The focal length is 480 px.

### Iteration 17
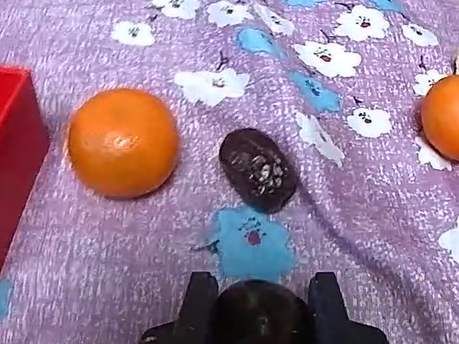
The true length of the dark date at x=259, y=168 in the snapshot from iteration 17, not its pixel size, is 3 cm.

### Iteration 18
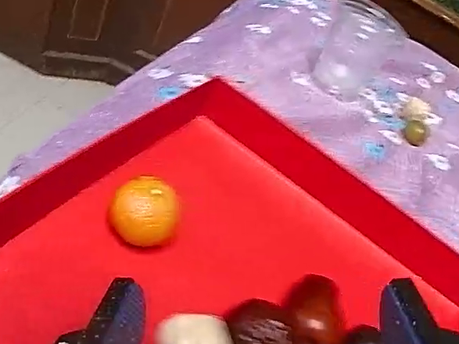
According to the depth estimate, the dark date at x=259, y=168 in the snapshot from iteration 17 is 14 cm from the camera.
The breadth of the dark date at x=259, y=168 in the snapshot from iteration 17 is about 2 cm.
